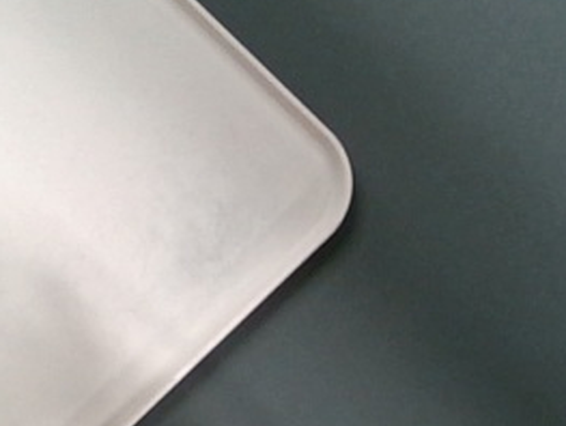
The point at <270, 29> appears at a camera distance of 16.3 inches.
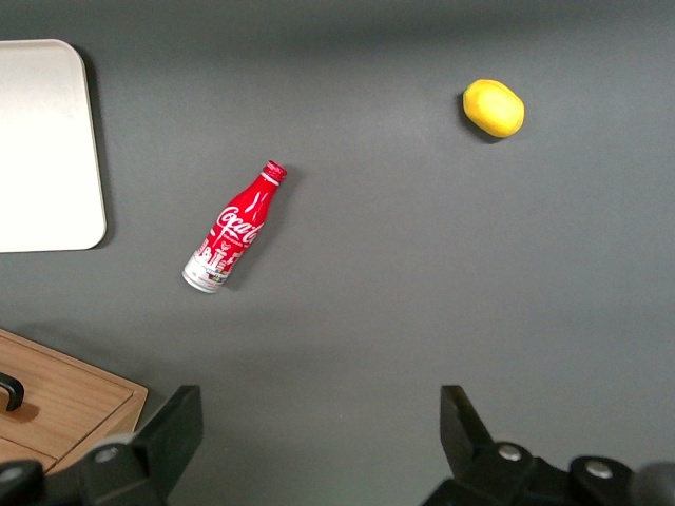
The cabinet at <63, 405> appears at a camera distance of 19.9 inches.
